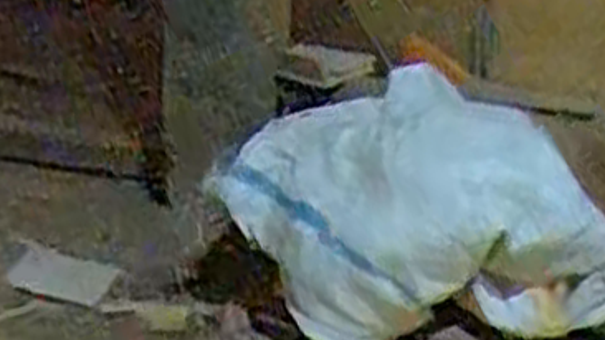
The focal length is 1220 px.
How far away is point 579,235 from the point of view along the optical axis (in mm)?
1470

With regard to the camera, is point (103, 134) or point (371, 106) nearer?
point (103, 134)

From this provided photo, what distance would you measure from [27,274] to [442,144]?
2.270 feet

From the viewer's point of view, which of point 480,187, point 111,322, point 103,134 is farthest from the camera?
point 111,322

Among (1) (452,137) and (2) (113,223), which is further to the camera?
(2) (113,223)

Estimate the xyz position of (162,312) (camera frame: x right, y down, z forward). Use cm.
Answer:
(-19.3, 19.9, 175.3)

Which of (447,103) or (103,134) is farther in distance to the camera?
(447,103)

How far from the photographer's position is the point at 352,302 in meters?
1.56

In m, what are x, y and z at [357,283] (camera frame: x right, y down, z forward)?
(0.070, 0.142, 1.547)

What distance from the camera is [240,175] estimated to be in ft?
5.26

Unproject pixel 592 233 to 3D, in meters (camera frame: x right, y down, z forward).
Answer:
(0.353, 0.078, 1.468)

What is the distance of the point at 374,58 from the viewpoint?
190.9 centimetres

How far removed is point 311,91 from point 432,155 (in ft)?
1.41

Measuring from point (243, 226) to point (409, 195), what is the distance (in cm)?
23.4

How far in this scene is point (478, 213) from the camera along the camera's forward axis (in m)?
1.50

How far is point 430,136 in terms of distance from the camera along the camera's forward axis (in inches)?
59.93

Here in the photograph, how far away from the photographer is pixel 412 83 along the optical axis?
1724 millimetres

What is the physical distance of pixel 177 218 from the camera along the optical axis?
5.935 feet

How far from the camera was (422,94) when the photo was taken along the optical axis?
1671mm

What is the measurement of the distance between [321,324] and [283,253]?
105 mm

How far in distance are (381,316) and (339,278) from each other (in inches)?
2.93

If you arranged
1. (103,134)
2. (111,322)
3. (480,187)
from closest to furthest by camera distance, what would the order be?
1. (103,134)
2. (480,187)
3. (111,322)

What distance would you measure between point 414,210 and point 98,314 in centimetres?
50.4
